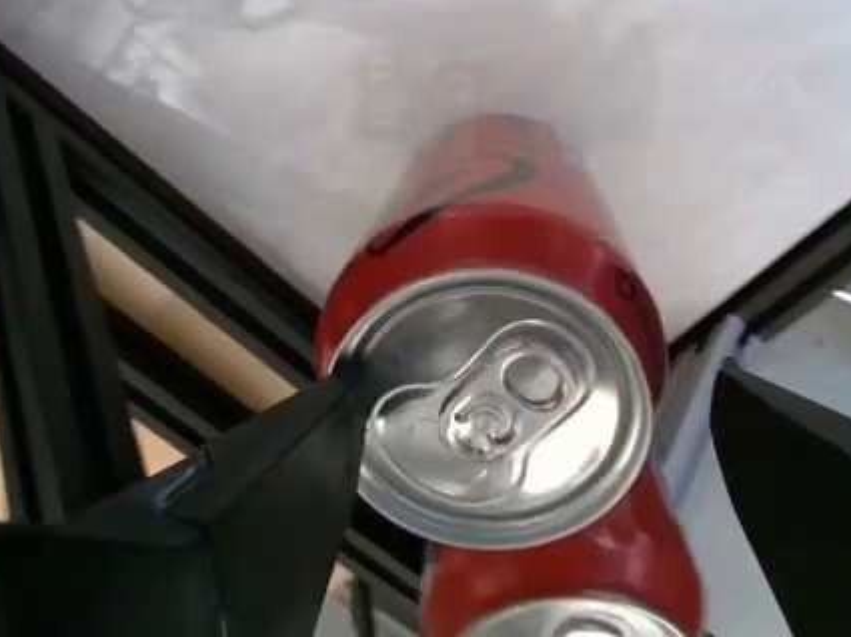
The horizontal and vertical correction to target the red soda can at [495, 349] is 0.4 cm to the left and 0.9 cm up.
